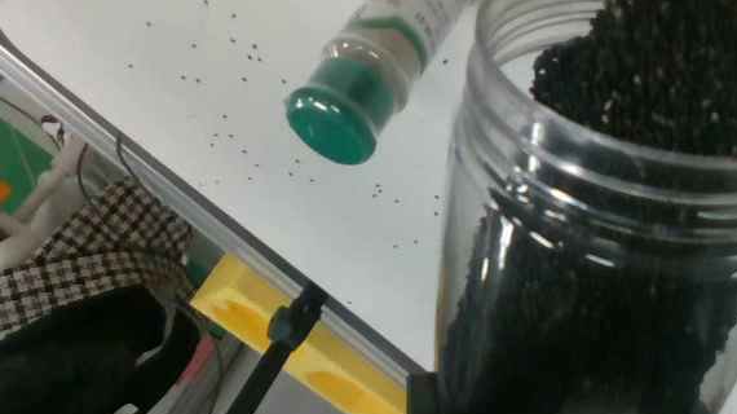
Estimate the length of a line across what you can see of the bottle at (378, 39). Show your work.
Physical span ≈ 3.4 cm
Opposite edges: (349, 19), (423, 70)
Span in pixels = sqrt((423 - 349)^2 + (70 - 19)^2) = 90 px
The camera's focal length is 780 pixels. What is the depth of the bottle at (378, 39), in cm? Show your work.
Depth = focal length * physical span / span in pixels = 780 * 3.4 / 90 = 29.5 cm
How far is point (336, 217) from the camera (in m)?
0.573
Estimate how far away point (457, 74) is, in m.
0.389
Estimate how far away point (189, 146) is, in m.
0.588
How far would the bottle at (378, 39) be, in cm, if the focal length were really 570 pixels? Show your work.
Depth = focal length * physical span / span in pixels = 570 * 3.4 / 90 = 21.5 cm
